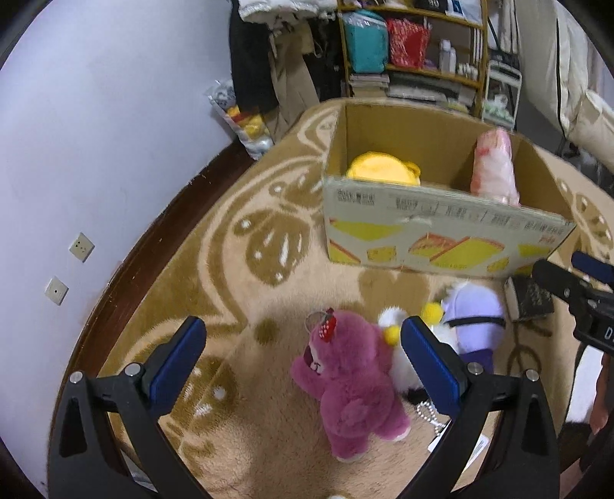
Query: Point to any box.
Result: 441,238
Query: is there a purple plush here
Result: Yes
